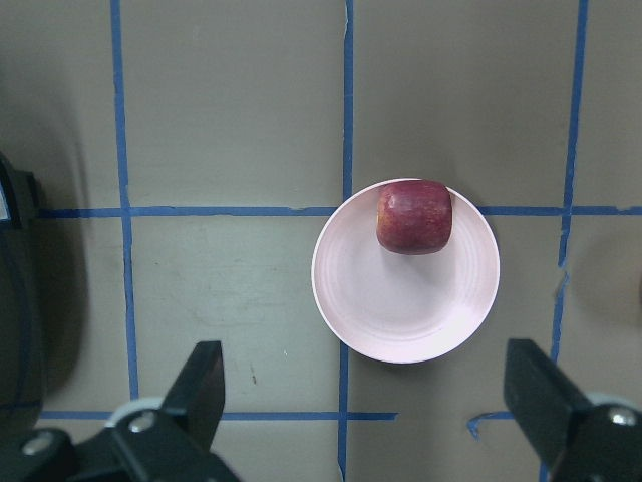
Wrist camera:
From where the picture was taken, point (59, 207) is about 51 centimeters away.
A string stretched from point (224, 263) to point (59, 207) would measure 19 centimeters.
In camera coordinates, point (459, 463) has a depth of 55 centimeters.
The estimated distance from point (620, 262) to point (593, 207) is 7 centimeters.
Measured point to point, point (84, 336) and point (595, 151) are 60 centimeters apart.
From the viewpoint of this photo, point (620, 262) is 52 centimeters away.
